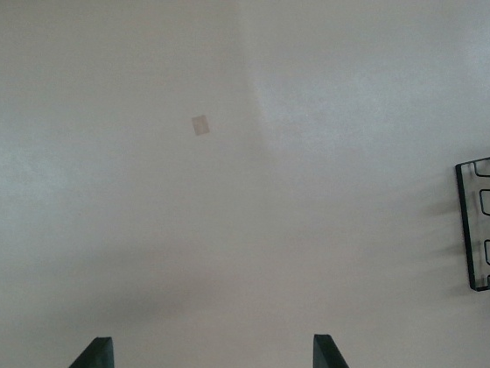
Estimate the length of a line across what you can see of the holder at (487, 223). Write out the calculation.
Real size ≈ 22.9 cm
Edge pixels: (484, 159), (484, 290)
Apparent size = 290 − 159 = 131 px
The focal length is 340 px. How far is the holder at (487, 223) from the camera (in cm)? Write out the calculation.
Depth = focal length × real size / apparent size = 340 × 22.9 / 131 = 59.4 cm
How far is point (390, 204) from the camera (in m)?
0.577
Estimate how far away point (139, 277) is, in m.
0.585
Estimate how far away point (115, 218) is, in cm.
57.4
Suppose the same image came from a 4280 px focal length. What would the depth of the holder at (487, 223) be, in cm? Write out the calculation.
Depth = focal length × real size / apparent size = 4280 × 22.9 / 131 = 748.2 cm
